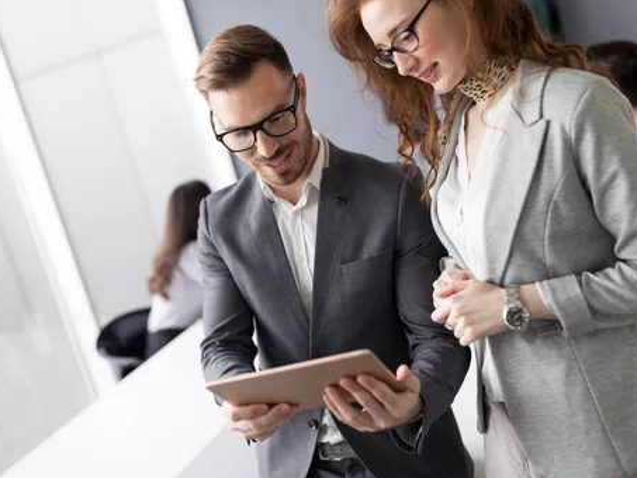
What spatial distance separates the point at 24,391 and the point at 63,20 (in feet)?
7.68

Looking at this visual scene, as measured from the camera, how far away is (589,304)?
140cm

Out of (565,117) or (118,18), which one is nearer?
(565,117)

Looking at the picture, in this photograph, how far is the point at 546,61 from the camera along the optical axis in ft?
4.92

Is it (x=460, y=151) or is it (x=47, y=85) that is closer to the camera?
(x=460, y=151)

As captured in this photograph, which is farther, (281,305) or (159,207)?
(159,207)

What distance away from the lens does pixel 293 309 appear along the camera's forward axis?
1.88 meters

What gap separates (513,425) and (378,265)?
1.40 ft

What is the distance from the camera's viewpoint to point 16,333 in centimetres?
483

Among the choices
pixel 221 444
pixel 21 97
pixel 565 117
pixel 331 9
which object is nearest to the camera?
pixel 565 117

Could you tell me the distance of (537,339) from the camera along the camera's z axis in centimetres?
150

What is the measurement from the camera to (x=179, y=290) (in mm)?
4094

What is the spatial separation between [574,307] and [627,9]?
4.30 meters

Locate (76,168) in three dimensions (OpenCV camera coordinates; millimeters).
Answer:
(-1533, -450, 5618)

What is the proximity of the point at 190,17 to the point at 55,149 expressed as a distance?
1314 mm

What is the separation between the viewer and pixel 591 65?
156 cm

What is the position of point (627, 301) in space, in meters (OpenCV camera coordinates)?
(0.47, 0.10, 1.39)

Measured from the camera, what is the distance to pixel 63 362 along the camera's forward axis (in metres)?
5.20

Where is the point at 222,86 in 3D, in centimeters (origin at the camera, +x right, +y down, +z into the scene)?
(-19, -31, 181)

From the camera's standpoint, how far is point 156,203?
19.6 ft

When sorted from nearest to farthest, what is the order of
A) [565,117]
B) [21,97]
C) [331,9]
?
1. [565,117]
2. [331,9]
3. [21,97]

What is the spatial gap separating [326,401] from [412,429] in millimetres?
215

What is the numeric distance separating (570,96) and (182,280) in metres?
2.92
